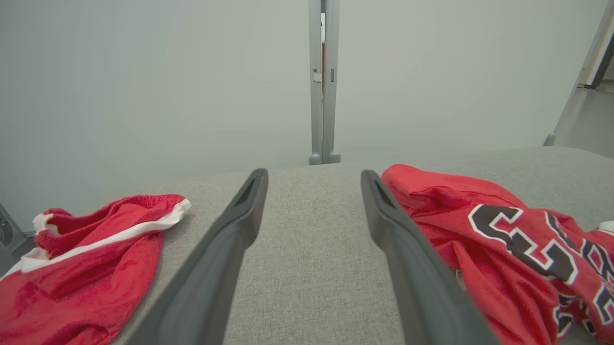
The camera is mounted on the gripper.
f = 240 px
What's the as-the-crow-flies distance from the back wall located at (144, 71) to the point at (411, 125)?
around 0.789 metres
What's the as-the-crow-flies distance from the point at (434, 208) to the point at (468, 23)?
around 0.710 metres
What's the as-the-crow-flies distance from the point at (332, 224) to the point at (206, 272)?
around 0.237 metres
